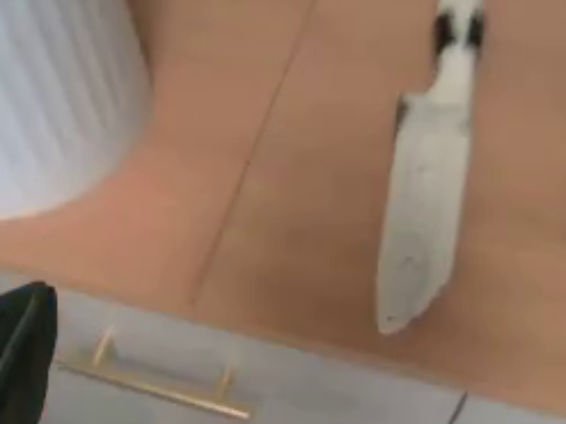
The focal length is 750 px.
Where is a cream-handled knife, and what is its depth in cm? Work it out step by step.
Pixel: (431, 140)
Edge pixels: (396, 144), (469, 153)
Apparent size = √((469 - 396)² + (153 - 144)²) = 74 px
Physical size ≈ 4.2 cm
Depth = focal length · physical size / apparent size = 750 · 4.2 / 74 = 42.6 cm
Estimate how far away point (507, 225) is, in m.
0.421
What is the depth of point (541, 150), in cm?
44.3
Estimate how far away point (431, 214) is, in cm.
41.5
